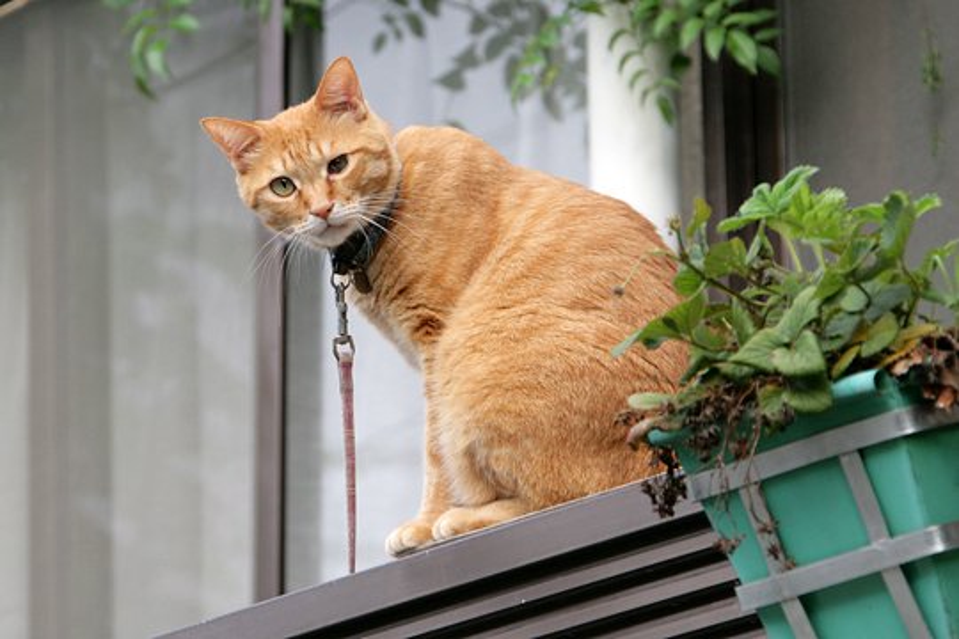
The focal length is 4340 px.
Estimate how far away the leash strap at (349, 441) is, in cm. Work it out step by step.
Opposite edges: (342, 274), (347, 569)
True span ≈ 18.1 cm
Span in the image = √((347 − 342)² + (569 − 274)²) = 295 px
Distance from the camera = focal length × true span ÷ span in the image = 4340 × 18.1 ÷ 295 = 266.3 cm
